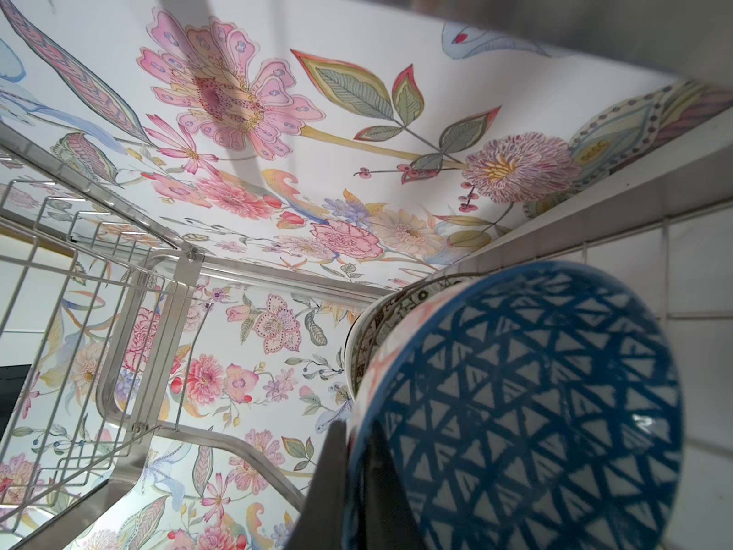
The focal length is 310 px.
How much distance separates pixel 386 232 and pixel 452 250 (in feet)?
0.325

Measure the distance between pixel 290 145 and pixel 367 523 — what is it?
0.299 m

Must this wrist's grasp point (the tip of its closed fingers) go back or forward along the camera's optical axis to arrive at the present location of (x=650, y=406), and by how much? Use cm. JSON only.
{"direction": "forward", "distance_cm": 2.6}

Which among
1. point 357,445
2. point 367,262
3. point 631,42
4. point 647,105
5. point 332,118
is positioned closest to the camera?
point 357,445

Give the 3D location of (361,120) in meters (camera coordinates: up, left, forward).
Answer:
(0.121, 0.005, 0.250)

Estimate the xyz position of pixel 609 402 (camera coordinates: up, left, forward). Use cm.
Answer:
(-4.6, -9.5, 12.8)

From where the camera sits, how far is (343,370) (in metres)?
0.947

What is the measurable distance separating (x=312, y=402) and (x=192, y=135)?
0.783 metres

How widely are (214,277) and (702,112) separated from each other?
100.1cm

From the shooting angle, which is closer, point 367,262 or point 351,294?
point 367,262

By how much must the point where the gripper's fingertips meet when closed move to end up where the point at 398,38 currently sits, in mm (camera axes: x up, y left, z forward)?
(179, -25, 83)

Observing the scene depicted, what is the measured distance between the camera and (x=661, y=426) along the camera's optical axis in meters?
0.121

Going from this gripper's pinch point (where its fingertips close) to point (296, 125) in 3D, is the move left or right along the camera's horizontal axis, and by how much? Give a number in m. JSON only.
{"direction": "left", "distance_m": 0.058}

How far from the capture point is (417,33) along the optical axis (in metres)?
0.175

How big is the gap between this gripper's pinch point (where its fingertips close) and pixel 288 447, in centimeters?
92.0

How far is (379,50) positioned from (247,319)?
86.4 centimetres

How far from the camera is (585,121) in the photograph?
0.208 m

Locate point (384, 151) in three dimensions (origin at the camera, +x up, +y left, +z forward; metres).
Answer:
(0.108, -0.016, 0.284)

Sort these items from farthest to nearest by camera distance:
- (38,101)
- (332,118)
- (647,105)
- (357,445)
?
(38,101) → (332,118) → (647,105) → (357,445)

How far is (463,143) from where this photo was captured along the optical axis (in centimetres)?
25.4

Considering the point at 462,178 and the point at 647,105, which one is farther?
the point at 462,178

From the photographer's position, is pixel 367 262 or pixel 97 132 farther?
pixel 367 262

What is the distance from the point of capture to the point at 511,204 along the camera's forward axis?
31.2 centimetres

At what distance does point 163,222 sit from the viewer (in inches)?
24.40

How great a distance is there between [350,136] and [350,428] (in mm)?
244

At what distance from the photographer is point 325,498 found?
0.065 metres

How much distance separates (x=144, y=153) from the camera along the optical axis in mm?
358
